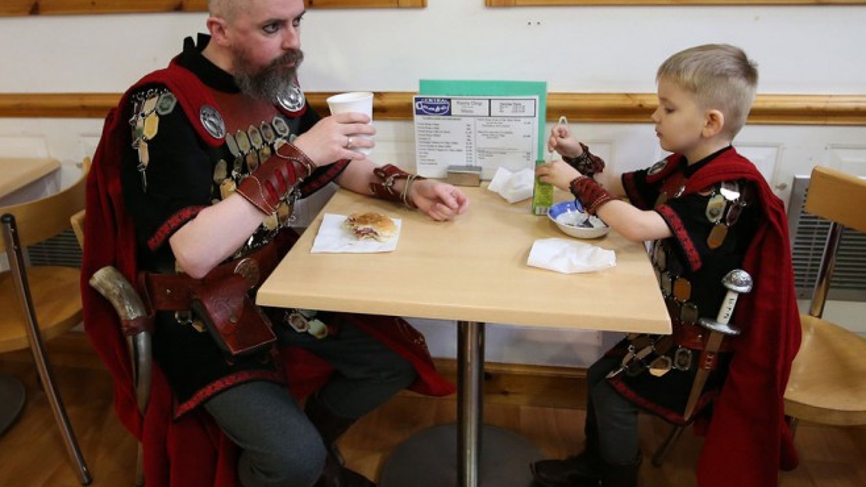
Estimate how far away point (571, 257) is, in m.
1.16
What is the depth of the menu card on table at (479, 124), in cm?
155.6
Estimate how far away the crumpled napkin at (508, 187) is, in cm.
147.1
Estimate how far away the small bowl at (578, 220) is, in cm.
129.1
